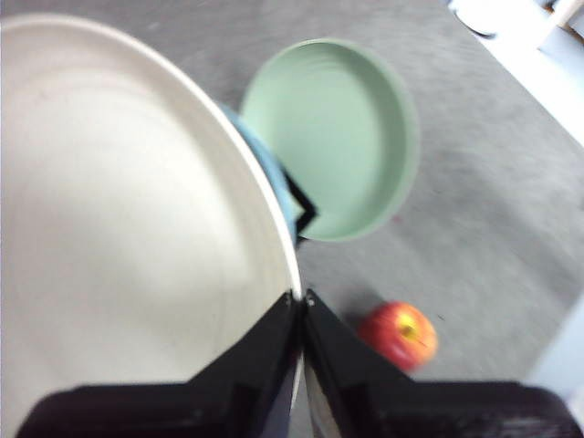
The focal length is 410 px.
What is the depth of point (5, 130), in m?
0.156
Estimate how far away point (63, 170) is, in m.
0.159
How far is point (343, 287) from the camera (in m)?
0.477
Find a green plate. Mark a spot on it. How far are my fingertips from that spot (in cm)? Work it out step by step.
Where the fingertips would meet: pixel (298, 303), depth ≈ 13.3 cm
Green plate: pixel (329, 109), depth ≈ 42.2 cm
Ahead = object depth - fingertip depth = 42.2 - 13.3 = 28.9 cm
Right of the fingertips ≈ 3.2 cm
Down from the fingertips ≈ -14.0 cm
Distance = sqrt(ahead^2 + right^2 + down^2) = sqrt(28.9^2 + 3.2^2 + (-14.0)^2) = 32.3 cm
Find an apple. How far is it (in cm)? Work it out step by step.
Position in the image: (396, 328)
Edge pixels: (372, 311), (431, 357)
Size in pixels = sqrt((431 - 372)^2 + (357 - 311)^2) = 75 px
Physical size ≈ 6.9 cm
Depth = focal length * physical size / size in pixels = 410 * 6.9 / 75 = 37.7 cm
